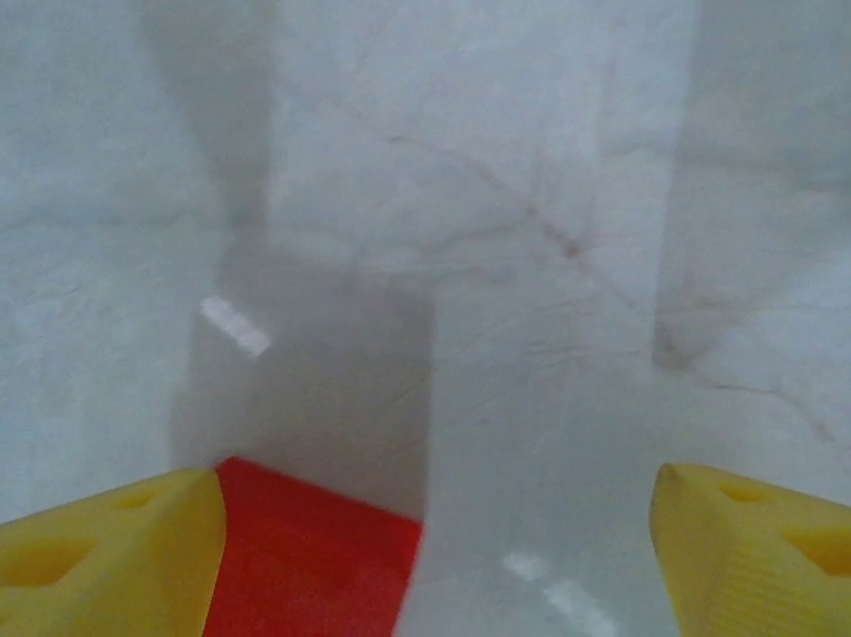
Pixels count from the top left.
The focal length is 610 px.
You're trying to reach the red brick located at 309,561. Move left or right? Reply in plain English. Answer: Relative to the end effector, the red brick located at 309,561 falls on the left.
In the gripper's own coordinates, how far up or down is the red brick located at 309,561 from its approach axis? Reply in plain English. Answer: In the tool frame, the up-or-down offset from the tool line to the red brick located at 309,561 is 1.8 cm down.
